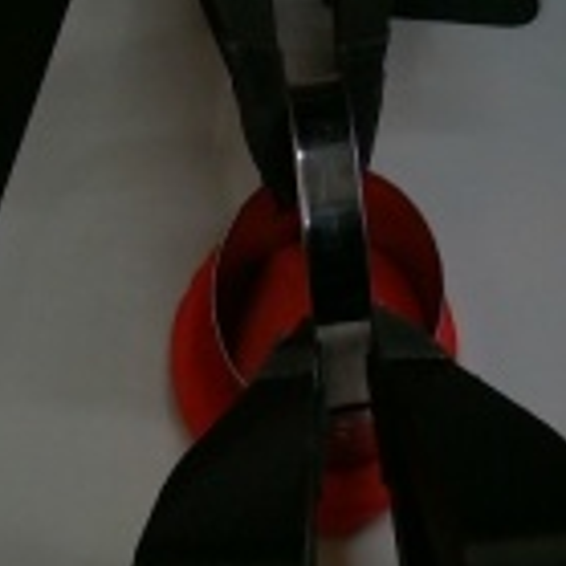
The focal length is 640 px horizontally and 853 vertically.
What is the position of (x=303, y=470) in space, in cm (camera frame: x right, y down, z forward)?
(0.3, 2.0, 8.9)

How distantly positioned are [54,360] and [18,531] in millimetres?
39

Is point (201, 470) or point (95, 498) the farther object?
point (95, 498)

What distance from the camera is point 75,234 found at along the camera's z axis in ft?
0.708

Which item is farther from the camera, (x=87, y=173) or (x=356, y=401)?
(x=87, y=173)

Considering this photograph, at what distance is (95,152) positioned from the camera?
9.02 inches

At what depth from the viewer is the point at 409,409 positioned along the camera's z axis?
0.103 metres

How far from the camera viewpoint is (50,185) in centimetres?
22.5

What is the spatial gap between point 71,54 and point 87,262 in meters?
0.075

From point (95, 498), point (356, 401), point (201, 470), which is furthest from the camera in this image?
point (95, 498)

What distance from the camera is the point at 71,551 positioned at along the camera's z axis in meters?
0.175

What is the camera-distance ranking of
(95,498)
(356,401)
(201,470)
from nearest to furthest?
(201,470)
(356,401)
(95,498)

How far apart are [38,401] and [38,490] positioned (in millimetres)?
21

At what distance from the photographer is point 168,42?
0.250 meters

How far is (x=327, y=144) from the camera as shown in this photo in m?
0.123

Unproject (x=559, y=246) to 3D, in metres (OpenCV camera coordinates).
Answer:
(0.087, -0.009, 0.197)

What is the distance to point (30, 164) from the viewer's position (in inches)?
9.05

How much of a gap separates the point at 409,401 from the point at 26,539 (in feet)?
0.401

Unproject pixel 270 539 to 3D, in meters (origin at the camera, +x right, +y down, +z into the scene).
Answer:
(-0.001, 0.023, 0.075)

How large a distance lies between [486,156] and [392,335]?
4.09 inches

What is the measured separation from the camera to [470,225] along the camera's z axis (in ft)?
0.666
